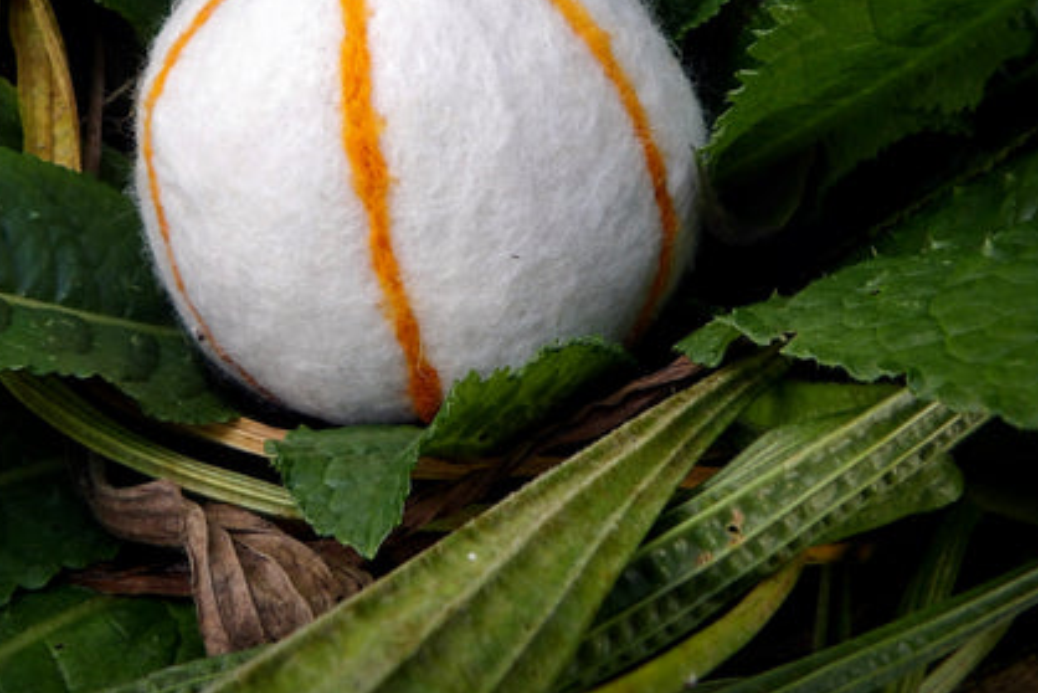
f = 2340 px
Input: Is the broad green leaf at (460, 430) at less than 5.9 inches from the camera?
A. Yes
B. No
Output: B
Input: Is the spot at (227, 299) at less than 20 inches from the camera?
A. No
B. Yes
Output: B
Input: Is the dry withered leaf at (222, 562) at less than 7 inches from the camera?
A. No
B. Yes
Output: A
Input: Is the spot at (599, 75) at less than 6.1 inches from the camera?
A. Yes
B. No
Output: B
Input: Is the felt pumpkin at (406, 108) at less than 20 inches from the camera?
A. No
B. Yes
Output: B
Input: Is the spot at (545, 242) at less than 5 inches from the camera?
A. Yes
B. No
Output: B
